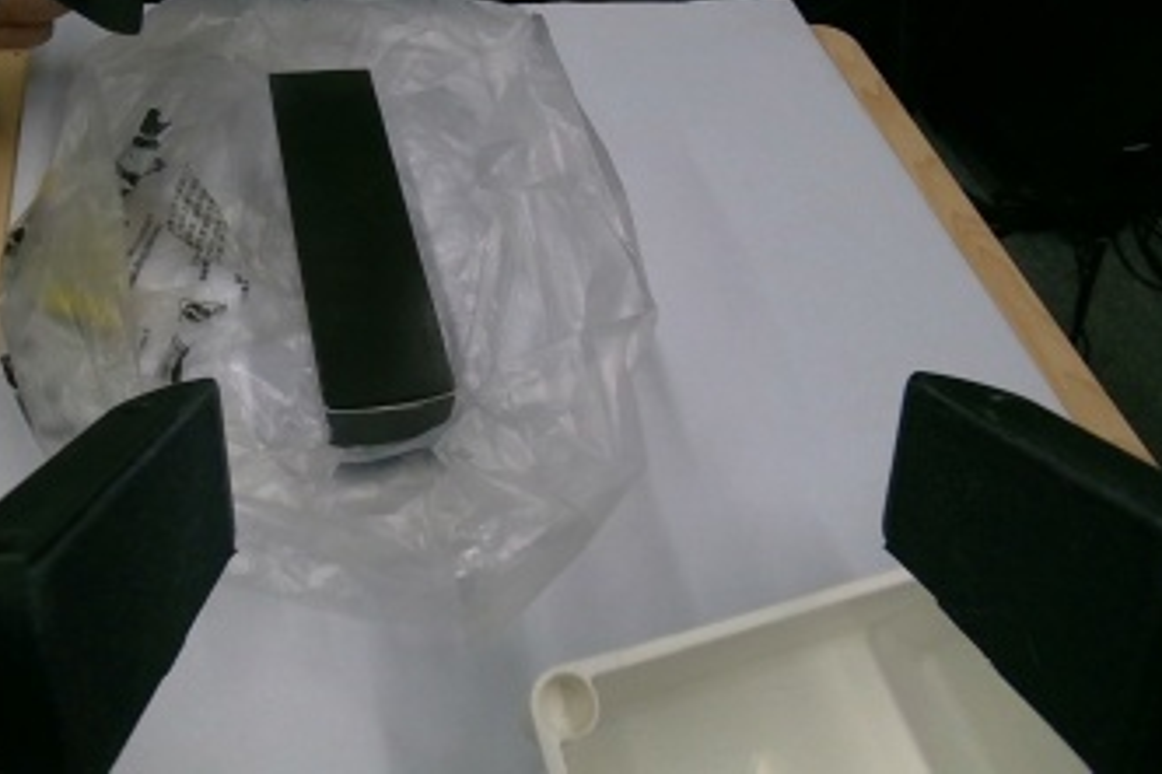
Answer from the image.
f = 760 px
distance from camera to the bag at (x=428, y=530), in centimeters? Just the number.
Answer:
24.2
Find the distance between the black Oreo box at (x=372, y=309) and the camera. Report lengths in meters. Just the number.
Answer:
0.291
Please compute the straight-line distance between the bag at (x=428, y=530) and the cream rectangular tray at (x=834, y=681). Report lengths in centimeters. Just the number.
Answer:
18.0
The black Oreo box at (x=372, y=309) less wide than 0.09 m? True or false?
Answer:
true
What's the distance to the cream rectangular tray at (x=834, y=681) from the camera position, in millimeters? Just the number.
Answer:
298
